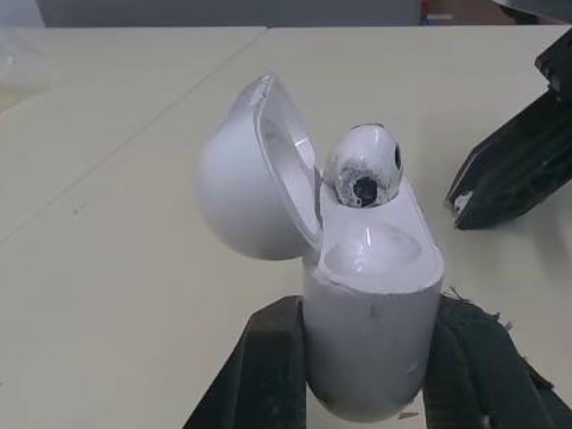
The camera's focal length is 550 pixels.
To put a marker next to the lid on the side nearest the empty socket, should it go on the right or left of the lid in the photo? Right.
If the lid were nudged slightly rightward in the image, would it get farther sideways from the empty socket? No.
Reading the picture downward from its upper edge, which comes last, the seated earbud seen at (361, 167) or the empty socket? The empty socket.
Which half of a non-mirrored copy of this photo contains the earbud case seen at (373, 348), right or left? Right.
